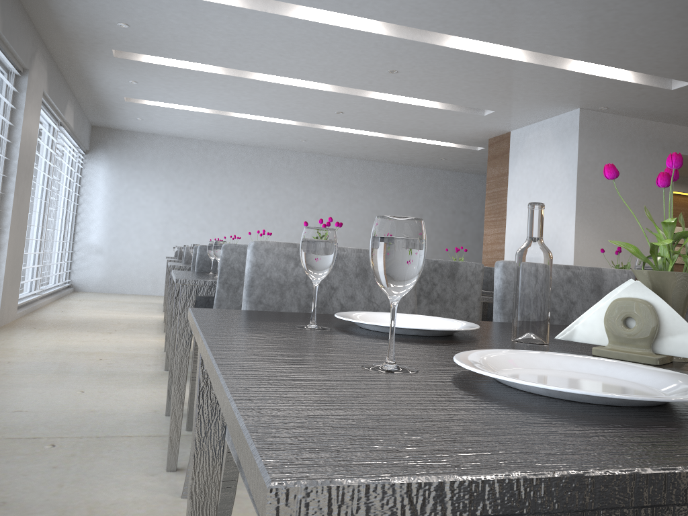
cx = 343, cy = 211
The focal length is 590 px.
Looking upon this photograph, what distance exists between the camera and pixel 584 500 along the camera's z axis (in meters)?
0.29

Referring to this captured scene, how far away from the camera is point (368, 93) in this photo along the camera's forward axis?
20.9 feet

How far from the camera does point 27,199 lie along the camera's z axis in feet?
17.4

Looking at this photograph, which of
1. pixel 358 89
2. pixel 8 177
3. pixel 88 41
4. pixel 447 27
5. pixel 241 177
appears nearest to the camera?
pixel 447 27

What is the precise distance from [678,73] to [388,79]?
2.49 metres

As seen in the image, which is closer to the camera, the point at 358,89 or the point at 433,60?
the point at 433,60

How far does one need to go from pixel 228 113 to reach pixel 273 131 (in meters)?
0.91

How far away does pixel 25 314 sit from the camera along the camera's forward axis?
5.68 m

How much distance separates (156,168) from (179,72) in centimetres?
360

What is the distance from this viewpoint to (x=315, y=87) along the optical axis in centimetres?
621

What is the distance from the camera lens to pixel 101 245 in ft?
29.5

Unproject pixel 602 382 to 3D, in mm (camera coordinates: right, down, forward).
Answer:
(234, 156, 539)

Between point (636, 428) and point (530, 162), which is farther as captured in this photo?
point (530, 162)

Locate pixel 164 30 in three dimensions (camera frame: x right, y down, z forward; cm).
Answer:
(-147, -148, 486)

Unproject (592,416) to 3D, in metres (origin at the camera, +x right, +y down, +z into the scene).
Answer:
(0.17, 0.14, 0.41)

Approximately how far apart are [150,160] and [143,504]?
26.6ft

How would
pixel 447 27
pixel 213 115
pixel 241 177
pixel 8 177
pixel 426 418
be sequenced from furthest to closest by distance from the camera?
pixel 241 177 > pixel 213 115 > pixel 8 177 > pixel 447 27 > pixel 426 418

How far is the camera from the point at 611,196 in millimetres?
6248

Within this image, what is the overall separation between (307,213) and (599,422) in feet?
31.4

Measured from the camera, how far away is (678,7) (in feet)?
12.4

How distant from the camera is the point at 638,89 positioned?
215 inches

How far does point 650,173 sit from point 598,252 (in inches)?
43.7

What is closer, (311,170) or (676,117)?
(676,117)
